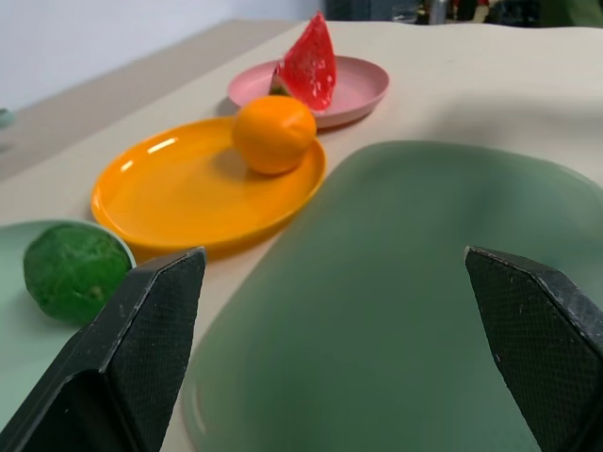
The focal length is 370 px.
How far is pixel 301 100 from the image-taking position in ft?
1.238

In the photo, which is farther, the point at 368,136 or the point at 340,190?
the point at 368,136

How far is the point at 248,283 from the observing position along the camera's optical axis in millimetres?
237

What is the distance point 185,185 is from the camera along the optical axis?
0.330 metres

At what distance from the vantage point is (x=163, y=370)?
0.236ft

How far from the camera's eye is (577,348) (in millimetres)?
60

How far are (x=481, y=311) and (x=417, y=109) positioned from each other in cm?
35.8

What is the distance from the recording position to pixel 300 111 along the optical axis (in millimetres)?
302

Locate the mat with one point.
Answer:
(377, 312)

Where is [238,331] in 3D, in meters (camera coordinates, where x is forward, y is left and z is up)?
(0.208, 0.035, -0.059)

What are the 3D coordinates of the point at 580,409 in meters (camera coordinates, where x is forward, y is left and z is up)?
(0.060, -0.046, -0.030)

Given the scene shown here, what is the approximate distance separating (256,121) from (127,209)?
0.423ft

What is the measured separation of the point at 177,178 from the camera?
0.339 meters

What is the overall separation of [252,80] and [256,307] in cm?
35.1

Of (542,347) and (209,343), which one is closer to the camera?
(542,347)

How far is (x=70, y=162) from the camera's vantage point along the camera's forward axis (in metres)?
0.392

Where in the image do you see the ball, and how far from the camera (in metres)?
(75, 270), 0.202 metres

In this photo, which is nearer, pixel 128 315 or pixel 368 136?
pixel 128 315

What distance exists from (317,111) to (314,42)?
75mm
